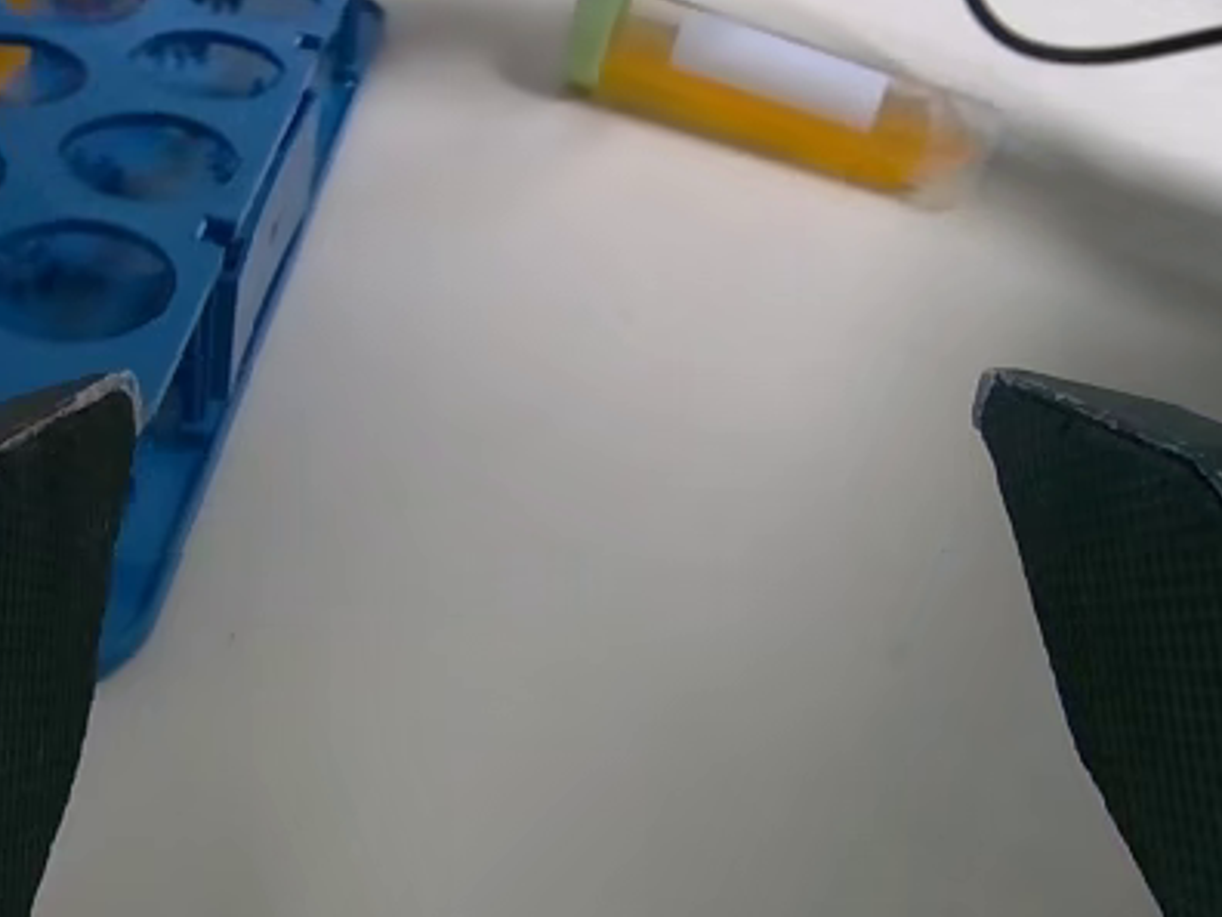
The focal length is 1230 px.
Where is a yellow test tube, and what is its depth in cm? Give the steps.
Position in the image: (652, 57)
Opposite edges: (576, 23), (975, 172)
Apparent size = √((975 − 576)² + (172 − 23)²) = 426 px
True size ≈ 11.5 cm
Depth = focal length × true size ÷ apparent size = 1230 × 11.5 ÷ 426 = 33.2 cm
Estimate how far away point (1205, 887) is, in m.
0.072
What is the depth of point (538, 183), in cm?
29.7
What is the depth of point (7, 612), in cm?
7.6
